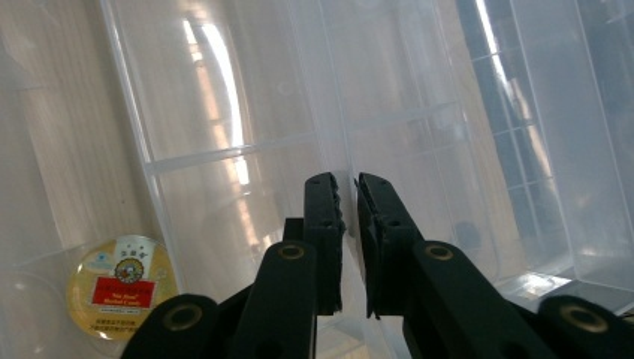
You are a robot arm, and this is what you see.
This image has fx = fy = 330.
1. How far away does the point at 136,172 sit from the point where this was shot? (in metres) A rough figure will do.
0.25 m.
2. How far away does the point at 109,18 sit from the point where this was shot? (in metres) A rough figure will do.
0.26 m.
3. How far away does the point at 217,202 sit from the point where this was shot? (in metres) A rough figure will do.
0.28 m.
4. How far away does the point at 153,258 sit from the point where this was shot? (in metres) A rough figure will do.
0.23 m.
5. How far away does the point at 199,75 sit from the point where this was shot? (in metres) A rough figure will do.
0.28 m.
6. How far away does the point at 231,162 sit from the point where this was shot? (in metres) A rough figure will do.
0.28 m.
